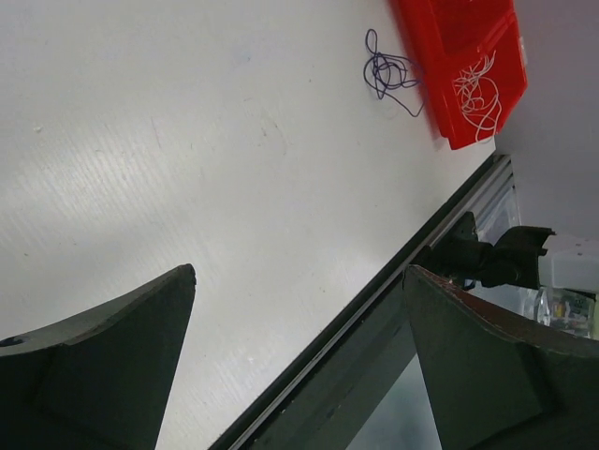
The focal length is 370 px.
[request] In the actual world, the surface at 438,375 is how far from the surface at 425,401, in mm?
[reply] 571 mm
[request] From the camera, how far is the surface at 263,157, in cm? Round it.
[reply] 36 cm
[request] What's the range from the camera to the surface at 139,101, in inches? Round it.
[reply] 11 in
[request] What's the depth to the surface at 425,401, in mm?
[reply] 604 mm
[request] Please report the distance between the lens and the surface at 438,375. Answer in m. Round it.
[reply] 0.11 m
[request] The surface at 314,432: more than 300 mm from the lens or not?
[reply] yes
